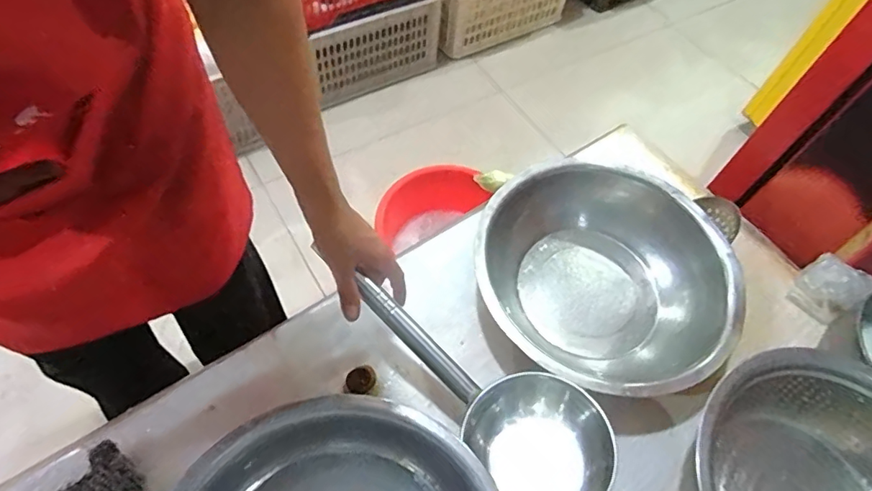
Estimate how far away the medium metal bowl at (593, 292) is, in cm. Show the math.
Edge pixels: (476, 277), (744, 279)
True size: about 33.9 cm
Size in pixels = sqrt((744 - 476)^2 + (279 - 277)^2) = 268 px
Focal length: about 510 px
Depth = focal length * true size / size in pixels = 510 * 33.9 / 268 = 64.5 cm
